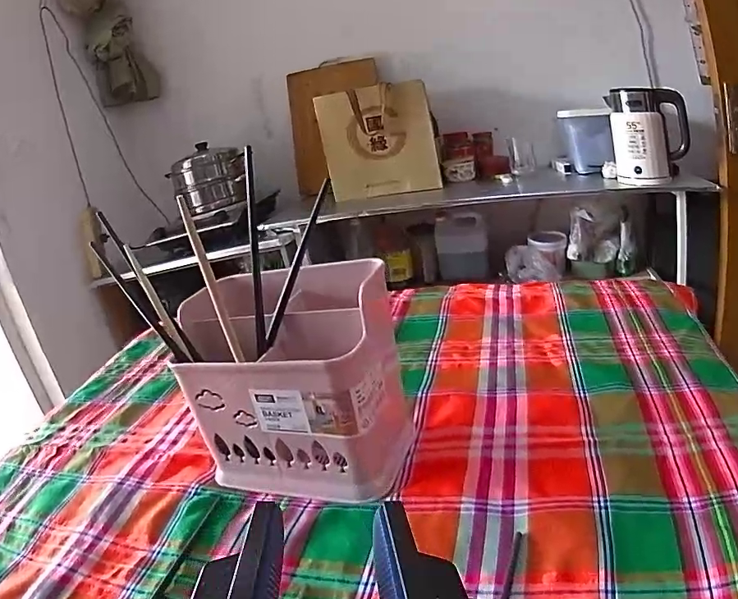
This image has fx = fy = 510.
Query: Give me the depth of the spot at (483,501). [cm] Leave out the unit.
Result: 29.7
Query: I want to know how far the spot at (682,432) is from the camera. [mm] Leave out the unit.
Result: 313
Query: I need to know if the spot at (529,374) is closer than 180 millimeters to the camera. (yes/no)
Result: no
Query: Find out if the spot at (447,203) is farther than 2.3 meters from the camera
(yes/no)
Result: no
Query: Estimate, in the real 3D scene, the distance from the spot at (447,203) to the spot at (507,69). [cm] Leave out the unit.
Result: 63.0
